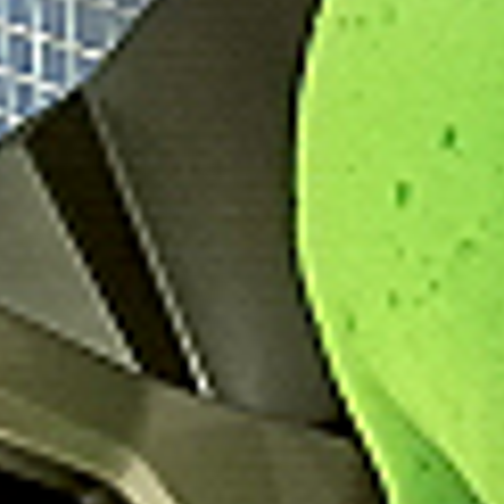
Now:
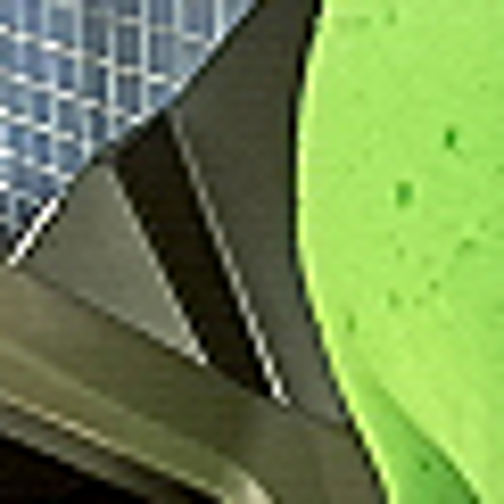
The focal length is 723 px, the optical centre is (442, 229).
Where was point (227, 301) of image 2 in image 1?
[146, 283]
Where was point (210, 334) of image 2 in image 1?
[129, 317]
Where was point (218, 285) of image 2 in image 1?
[138, 267]
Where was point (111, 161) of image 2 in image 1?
[25, 141]
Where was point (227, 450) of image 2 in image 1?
[116, 434]
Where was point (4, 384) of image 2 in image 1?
out of view
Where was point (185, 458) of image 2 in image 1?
[73, 443]
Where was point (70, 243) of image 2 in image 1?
out of view
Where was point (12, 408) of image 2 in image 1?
out of view
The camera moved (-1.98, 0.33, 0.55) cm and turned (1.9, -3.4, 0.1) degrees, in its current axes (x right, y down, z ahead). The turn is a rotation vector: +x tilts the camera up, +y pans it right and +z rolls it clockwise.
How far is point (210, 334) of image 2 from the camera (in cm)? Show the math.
Match in image 1: (129, 317)
Lens distortion: small
Without the rotation = (129, 317) rotated by (-1.9, 3.4, -0.1) degrees = (178, 340)
Shift in x = 178 - 210 = -32 px
Pixels from centre = 178 - 442 = -264 px
Depth = (focal length * move right - pixels from centre * move ahead) / shift = (723 * (-1.98) - (-264) * 0.55) / (-32) = (-1431.54 - (-145.2)) / (-32) = -1286.34 / (-32) = 40.2 cm
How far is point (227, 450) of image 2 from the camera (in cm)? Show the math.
Match in image 1: (116, 434)
Lens distortion: small
Without the rotation = (116, 434) rotated by (-1.9, 3.4, -0.1) degrees = (164, 455)
Shift in x = 164 - 227 = -63 px
Pixels from centre = 164 - 442 = -278 px
Depth = (focal length * move right - pixels from centre * move ahead) / shift = (723 * (-1.98) - (-278) * 0.55) / (-63) = (-1431.54 - (-152.9)) / (-63) = -1278.64 / (-63) = 20.3 cm
